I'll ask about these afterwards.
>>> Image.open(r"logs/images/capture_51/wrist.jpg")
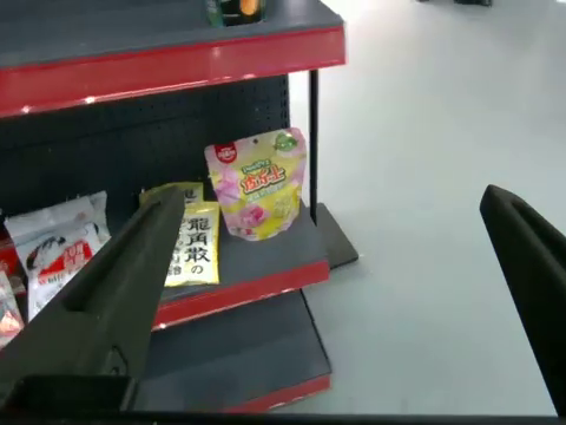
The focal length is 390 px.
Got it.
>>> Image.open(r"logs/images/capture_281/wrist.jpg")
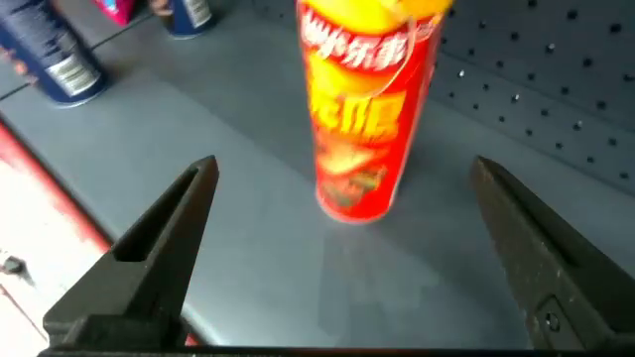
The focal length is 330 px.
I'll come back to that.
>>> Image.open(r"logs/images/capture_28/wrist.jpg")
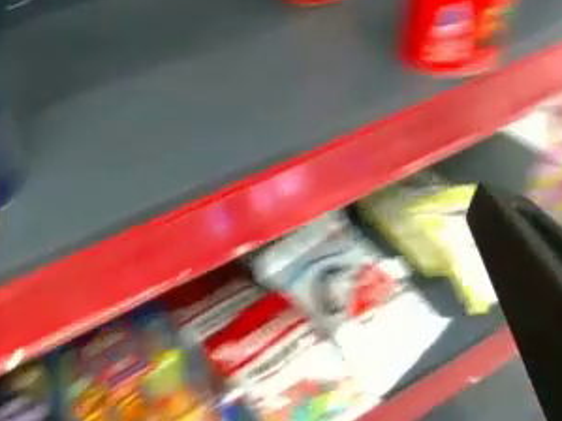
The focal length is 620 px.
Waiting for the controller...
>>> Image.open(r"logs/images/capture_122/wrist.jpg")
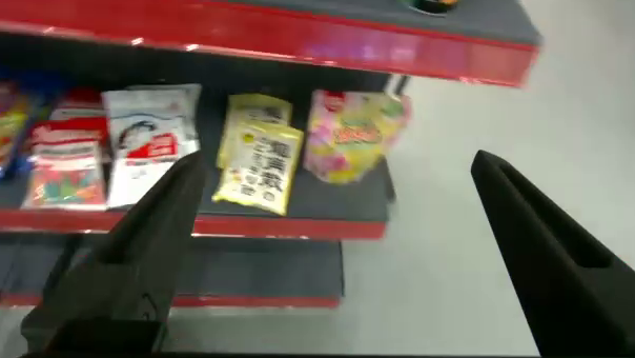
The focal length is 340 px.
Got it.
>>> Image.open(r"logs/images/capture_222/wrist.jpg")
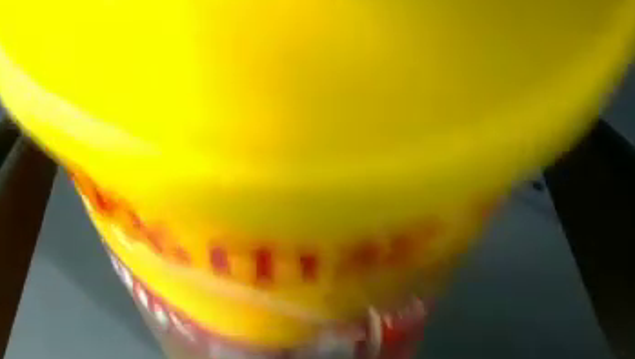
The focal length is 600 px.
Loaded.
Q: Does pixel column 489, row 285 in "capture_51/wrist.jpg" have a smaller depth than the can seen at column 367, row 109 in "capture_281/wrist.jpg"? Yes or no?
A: No.
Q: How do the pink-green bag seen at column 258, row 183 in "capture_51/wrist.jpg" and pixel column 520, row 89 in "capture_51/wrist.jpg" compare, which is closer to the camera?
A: The pink-green bag seen at column 258, row 183 in "capture_51/wrist.jpg".
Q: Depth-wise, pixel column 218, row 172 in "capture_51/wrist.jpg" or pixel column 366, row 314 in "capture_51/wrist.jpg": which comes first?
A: Pixel column 218, row 172 in "capture_51/wrist.jpg".
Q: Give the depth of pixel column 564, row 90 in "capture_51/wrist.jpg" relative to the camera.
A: 6.7 feet.
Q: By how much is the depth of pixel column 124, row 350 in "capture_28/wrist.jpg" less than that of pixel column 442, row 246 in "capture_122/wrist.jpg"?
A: 1.9 feet.
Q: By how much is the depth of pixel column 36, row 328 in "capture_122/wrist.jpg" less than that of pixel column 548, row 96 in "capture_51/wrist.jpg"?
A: 6.4 feet.
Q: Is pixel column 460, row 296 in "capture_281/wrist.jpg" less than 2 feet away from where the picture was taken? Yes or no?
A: Yes.
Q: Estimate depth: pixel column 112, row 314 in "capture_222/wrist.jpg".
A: 0.8 feet.
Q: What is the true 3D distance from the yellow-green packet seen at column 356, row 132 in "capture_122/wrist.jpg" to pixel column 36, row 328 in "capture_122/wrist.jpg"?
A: 1.8 feet.
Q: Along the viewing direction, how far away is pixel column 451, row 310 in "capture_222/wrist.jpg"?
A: 0.9 feet.
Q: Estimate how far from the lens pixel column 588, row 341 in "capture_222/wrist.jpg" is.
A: 0.8 feet.
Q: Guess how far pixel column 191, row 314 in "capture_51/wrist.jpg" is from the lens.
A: 2.2 feet.
